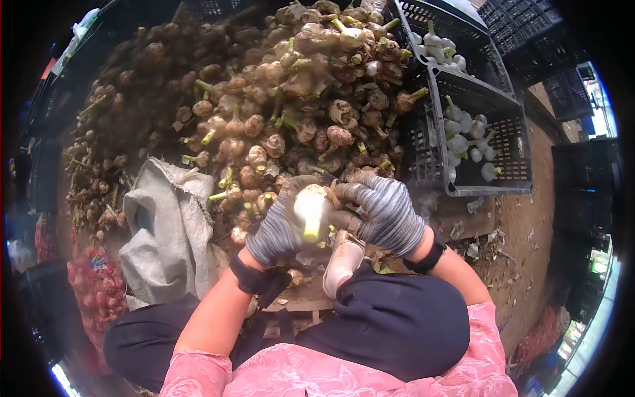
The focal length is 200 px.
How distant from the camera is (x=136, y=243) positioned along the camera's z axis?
37.7 centimetres

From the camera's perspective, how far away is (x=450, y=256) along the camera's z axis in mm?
228

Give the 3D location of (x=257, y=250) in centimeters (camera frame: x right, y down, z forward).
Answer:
(-7.8, 5.4, 25.9)

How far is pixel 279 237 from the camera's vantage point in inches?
10.15

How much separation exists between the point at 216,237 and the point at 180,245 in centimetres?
12.5

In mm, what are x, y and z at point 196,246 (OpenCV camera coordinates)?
(-271, 84, 398)

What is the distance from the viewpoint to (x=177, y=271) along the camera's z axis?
393 millimetres

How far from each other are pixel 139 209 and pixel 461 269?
0.751m

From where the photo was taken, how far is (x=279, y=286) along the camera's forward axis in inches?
11.96

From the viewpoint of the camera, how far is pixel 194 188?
1.415 ft

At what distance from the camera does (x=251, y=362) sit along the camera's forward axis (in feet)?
0.780

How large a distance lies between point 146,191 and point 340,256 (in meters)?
0.516

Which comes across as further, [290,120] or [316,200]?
[290,120]

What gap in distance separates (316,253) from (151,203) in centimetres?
45.5

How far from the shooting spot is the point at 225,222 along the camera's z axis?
19.95 inches

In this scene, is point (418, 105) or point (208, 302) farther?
point (418, 105)

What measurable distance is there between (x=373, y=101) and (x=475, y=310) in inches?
18.56

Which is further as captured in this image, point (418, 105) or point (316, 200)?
point (418, 105)

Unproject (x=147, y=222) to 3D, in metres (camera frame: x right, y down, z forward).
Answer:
(-0.484, 0.037, 0.436)

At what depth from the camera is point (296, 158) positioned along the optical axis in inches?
18.91

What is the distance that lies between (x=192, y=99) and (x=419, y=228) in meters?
0.610
